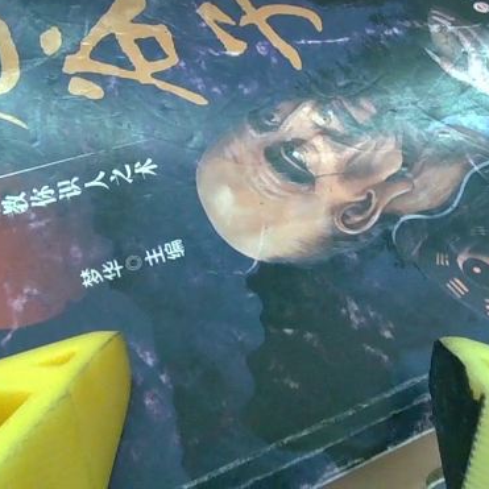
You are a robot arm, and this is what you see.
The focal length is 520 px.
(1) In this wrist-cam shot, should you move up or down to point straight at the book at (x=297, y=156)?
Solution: up
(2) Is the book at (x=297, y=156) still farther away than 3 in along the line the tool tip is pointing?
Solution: No
